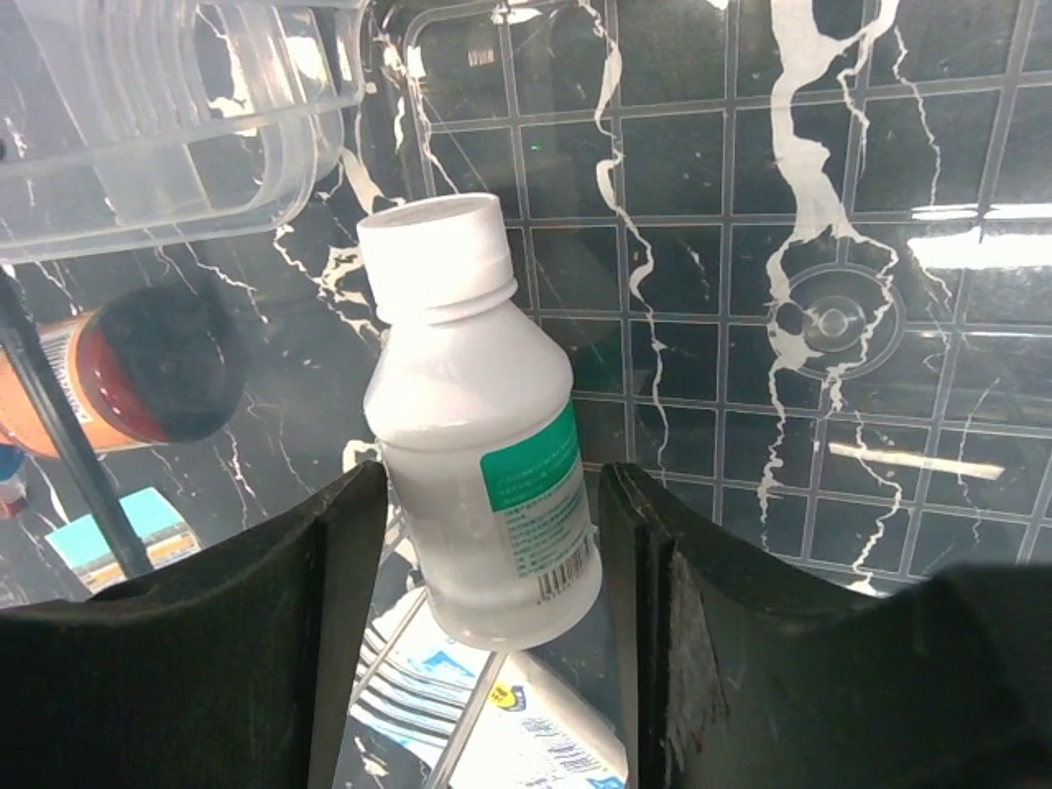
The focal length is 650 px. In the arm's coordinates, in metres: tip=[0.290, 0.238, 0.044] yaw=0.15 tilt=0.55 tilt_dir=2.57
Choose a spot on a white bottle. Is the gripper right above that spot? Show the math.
White bottle: pixel (469, 415)
Going straight down, the gripper lands at: (492, 473)
Offset right in the picture ≈ 0.001 m
Offset up in the picture ≈ 0.023 m
Picture right, in the arm's axes = (cos(yaw), sin(yaw)) = (cos(0.15), sin(0.15)) = (0.989, 0.149)
Picture up, in the arm's axes = (-sin(yaw), cos(yaw)) = (-0.149, 0.989)
Move = offset right × picture right + offset up × picture up = 0.001 × (0.989, 0.149) + 0.023 × (-0.149, 0.989) = (-0.002, 0.023) m
Target = tip + move = (0.290, 0.238) + (-0.002, 0.023) = (0.288, 0.261) m
Length of the move = √((-0.002)² + 0.023²) = 0.023 m
Lined up (within 0.02 m)? 0.023 ≥ 0.02, so no
